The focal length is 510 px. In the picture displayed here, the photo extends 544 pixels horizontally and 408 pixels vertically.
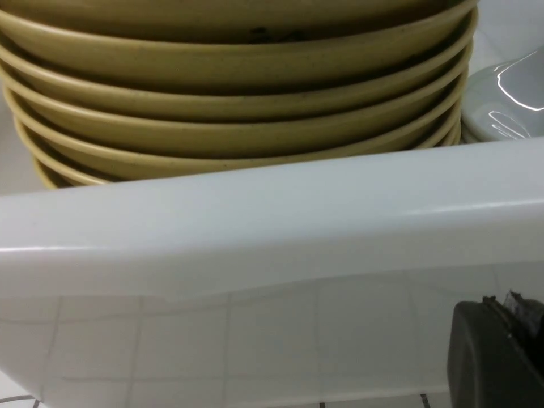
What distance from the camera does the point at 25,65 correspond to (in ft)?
0.542

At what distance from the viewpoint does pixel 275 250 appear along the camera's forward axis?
0.121m

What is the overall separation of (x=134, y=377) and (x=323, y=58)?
0.441 feet

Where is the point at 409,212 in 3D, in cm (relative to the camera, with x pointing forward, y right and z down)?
(11.7, 3.2, 0.2)

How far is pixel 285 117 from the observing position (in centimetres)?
15.7

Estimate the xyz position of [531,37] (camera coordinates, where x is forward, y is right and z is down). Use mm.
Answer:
(439, 227, -146)

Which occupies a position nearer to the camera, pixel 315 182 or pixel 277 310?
pixel 315 182

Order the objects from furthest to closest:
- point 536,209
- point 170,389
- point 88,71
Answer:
point 170,389 > point 88,71 > point 536,209

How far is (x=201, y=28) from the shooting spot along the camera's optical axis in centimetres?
14.3

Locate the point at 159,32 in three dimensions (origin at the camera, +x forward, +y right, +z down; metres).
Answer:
(0.146, -0.031, -0.048)

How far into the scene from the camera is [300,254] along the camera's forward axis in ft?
0.397

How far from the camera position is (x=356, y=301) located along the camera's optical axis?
0.158 metres

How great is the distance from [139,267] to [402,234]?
0.206 ft

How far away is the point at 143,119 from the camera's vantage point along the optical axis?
6.22 inches

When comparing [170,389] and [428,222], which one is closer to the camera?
[428,222]

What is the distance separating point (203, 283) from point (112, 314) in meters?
0.052

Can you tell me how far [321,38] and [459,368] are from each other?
0.317 feet

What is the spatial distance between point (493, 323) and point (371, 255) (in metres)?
0.032

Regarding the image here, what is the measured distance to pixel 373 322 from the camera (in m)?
0.166

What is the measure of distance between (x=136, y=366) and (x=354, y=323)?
0.082m

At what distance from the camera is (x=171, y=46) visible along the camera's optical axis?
143 millimetres

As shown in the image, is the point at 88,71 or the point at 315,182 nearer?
the point at 315,182

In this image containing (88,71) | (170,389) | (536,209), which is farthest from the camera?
(170,389)
